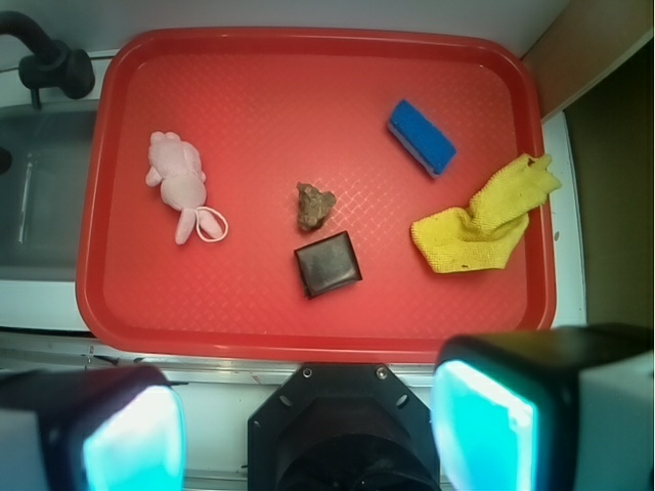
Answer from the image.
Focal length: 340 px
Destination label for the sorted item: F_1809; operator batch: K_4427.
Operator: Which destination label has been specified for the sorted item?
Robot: The specified destination label is F_1809.
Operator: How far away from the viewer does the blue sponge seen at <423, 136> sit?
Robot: The depth is 0.291 m.
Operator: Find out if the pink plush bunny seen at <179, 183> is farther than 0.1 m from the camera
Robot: Yes
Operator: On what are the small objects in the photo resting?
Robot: A red plastic tray.
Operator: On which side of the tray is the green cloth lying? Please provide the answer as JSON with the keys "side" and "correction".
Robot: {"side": "right", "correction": "The cloth is yellow, not green."}
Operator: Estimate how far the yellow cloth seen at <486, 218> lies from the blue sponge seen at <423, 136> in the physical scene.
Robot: Around 0.089 m.
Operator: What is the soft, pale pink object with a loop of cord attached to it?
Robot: A small plush toy.
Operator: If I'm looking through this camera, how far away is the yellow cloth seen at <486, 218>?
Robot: Close to 0.269 m.
